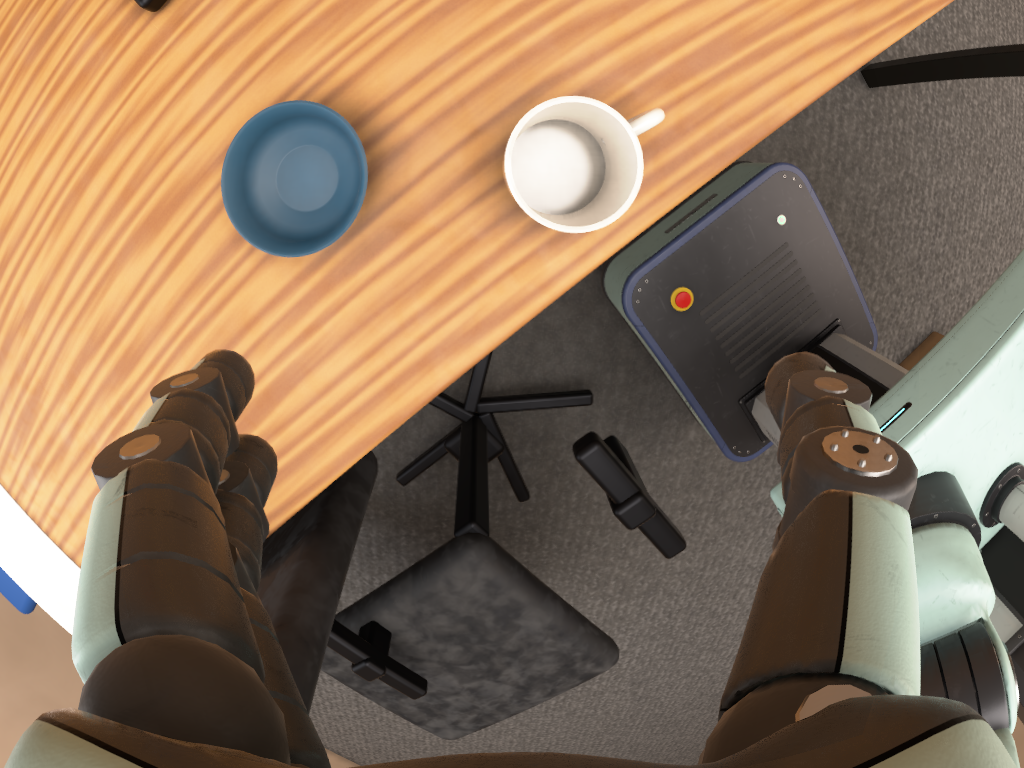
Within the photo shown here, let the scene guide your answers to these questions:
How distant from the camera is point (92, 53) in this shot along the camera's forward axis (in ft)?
1.006

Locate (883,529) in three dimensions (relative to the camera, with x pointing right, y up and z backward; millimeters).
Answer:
(60, -23, -66)

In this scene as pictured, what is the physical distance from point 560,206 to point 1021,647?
0.709 meters

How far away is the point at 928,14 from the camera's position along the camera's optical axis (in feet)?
1.059

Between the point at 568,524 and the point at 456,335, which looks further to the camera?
the point at 568,524

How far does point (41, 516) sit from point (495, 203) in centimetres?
73.4

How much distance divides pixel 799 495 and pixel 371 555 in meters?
1.555

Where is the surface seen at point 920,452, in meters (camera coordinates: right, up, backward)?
(0.382, -0.064, -0.377)

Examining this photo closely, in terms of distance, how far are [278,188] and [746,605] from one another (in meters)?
1.954

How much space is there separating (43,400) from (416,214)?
0.503m

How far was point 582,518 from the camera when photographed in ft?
4.796

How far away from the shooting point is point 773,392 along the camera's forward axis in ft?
0.468

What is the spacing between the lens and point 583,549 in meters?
1.509

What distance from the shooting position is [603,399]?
4.327 feet

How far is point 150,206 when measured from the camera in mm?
374

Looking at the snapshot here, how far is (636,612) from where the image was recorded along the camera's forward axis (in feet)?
5.380

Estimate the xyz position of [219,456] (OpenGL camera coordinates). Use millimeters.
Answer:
(-66, -16, -104)

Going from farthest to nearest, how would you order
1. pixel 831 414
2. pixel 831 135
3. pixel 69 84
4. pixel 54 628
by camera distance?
pixel 54 628
pixel 831 135
pixel 69 84
pixel 831 414

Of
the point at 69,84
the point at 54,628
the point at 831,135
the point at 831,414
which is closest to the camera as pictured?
the point at 831,414

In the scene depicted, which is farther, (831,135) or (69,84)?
(831,135)

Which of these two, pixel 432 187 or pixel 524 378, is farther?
pixel 524 378

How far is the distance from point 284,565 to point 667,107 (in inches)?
23.05

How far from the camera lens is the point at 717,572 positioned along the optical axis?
5.231ft
